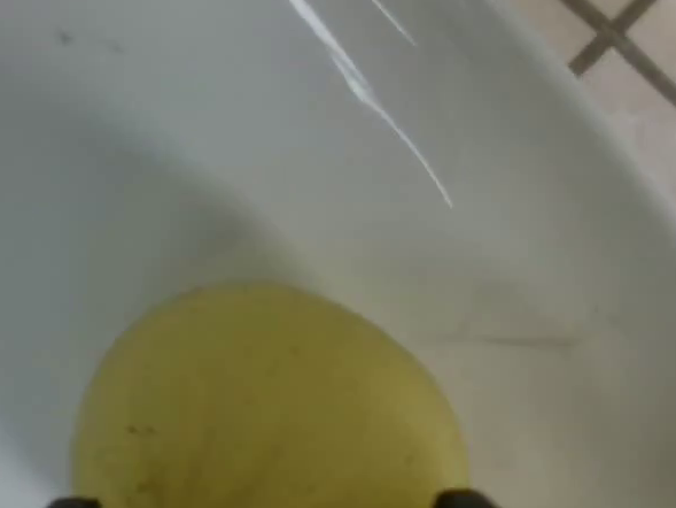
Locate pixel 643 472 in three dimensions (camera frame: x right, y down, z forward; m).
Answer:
(0.047, 0.034, 0.167)

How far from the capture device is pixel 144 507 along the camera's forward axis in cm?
11.5

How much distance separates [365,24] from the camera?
15.2cm

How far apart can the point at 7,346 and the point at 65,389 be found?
0.039 ft

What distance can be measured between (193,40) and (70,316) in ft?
0.159

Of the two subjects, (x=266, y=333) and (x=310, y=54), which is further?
(x=310, y=54)

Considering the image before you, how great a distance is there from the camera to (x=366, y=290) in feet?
0.534

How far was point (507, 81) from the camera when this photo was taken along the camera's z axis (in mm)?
145

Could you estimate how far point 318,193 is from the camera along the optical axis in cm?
16.1

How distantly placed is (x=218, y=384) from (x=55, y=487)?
0.218ft

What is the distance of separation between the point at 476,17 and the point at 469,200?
2.6cm

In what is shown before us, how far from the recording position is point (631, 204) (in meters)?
0.146

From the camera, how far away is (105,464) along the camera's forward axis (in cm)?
12.0

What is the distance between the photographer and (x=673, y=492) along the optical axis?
0.169 metres

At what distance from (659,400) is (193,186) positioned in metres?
0.077

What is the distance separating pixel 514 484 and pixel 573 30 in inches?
2.70

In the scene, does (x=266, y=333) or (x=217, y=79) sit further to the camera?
(x=217, y=79)

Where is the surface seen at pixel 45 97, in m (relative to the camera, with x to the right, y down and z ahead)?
(-0.046, -0.025, 0.161)

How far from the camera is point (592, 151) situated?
5.73 inches

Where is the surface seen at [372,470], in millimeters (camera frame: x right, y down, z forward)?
(4, 25, 120)
